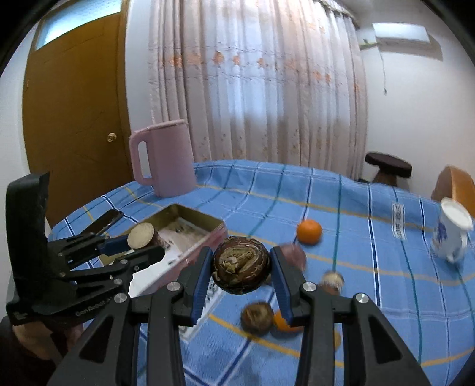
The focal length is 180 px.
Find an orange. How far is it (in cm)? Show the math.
Location: (309, 229)
Edge pixels: (307, 244), (311, 219)
Apparent size = √((311 - 307)² + (244 - 219)²) = 25 px
True size ≈ 4.3 cm
Depth = focal length × true size / apparent size = 180 × 4.3 / 25 = 31.0 cm
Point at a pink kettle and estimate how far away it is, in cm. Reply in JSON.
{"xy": [167, 139], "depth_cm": 44.3}
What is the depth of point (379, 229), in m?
0.300
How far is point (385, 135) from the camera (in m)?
1.678
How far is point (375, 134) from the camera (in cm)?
179.4
